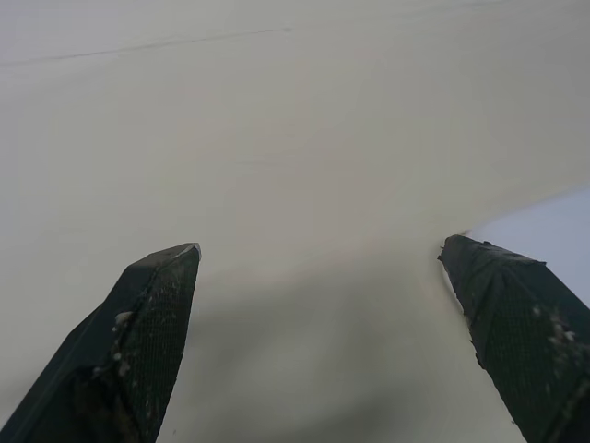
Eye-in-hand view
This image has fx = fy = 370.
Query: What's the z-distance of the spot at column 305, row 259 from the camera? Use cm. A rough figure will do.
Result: 16
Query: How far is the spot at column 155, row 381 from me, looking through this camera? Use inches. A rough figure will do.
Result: 3
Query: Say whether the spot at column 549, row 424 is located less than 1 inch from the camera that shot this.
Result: No.
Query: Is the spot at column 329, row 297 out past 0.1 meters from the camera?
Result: Yes.
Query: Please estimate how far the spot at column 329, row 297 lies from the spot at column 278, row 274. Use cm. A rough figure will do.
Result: 2
